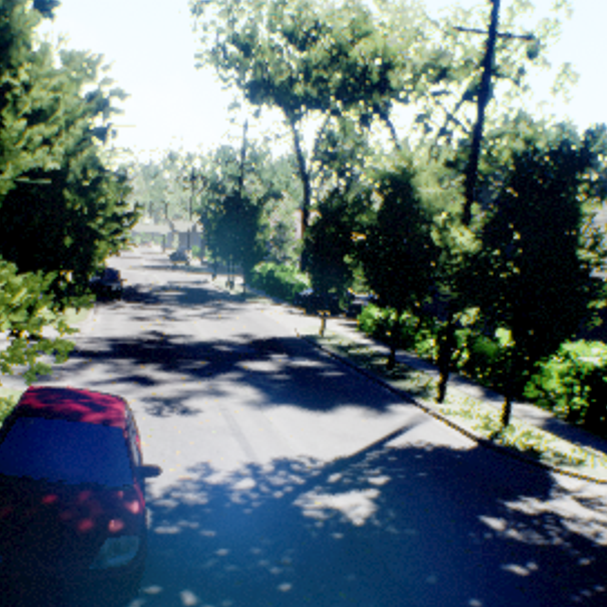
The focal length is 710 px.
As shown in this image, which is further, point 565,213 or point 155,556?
point 565,213

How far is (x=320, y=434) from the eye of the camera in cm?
1491

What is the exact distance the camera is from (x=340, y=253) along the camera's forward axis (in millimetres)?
29860

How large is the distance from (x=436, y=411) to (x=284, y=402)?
3735 mm

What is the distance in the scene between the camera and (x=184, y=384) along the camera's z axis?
18174 mm

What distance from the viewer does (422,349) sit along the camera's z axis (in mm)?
29620

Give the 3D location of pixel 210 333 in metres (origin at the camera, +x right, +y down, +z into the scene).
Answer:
(-3.84, 1.28, 28.65)

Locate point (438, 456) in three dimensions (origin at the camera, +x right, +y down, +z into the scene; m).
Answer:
(2.59, 3.04, 14.21)

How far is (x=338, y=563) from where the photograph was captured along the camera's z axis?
876cm

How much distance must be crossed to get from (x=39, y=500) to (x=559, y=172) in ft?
41.5

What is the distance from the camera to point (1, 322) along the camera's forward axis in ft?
14.2

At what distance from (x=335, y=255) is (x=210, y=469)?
1944 cm

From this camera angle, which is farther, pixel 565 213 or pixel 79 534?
pixel 565 213

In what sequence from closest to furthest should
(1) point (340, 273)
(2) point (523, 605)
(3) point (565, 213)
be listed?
(2) point (523, 605), (3) point (565, 213), (1) point (340, 273)

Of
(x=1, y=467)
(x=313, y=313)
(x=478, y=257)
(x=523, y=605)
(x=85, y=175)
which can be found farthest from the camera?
(x=313, y=313)

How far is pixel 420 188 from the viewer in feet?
74.5

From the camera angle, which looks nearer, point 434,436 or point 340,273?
point 434,436

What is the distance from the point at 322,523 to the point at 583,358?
1019cm

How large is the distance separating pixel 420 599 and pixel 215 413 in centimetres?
822

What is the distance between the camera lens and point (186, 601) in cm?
735

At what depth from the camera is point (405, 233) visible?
71.7 feet

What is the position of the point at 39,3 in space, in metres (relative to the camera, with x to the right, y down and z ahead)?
(-3.87, -4.32, 10.36)

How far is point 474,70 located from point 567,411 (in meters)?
21.0
